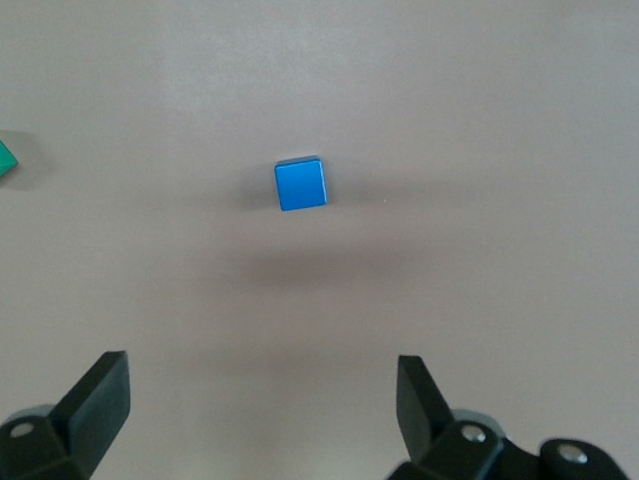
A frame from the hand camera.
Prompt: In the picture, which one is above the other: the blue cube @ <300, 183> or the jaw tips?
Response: the blue cube @ <300, 183>

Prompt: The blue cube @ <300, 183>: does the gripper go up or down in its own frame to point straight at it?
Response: up

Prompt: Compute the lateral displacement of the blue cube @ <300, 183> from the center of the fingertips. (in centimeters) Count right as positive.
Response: +1.7

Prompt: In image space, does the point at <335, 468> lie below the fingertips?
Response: yes

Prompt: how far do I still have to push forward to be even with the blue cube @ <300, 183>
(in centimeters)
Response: 32.5

